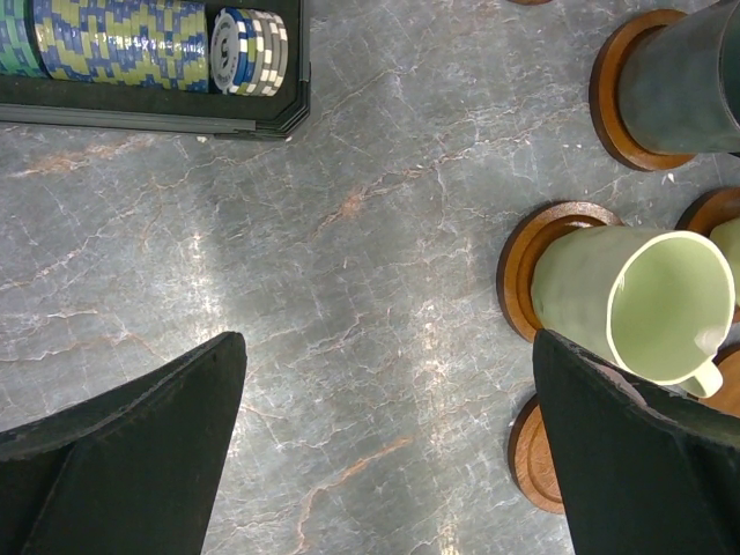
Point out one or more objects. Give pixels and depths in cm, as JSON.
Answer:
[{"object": "table", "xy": [126, 254], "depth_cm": 29.4}, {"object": "coaster", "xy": [519, 278], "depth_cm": 33.9}]

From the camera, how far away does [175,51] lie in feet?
0.742

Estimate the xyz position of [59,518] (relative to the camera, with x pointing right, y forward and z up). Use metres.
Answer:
(-0.041, 0.068, -0.032)

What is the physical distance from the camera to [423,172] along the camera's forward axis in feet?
1.068

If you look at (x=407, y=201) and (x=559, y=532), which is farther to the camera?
(x=559, y=532)

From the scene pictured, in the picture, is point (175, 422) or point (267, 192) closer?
point (175, 422)

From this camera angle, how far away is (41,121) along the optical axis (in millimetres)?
248

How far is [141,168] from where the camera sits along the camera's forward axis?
289mm

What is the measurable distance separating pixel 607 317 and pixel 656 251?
69mm

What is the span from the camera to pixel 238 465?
32.8 cm

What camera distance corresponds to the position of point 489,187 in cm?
33.7

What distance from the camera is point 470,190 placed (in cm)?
33.4

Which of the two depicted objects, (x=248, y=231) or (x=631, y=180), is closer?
(x=248, y=231)

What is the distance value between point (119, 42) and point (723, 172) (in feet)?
1.373

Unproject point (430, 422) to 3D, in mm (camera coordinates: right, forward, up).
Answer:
(43, 354, -103)

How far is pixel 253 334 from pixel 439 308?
0.124m

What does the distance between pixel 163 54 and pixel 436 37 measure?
0.169 metres

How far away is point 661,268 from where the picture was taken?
12.08 inches
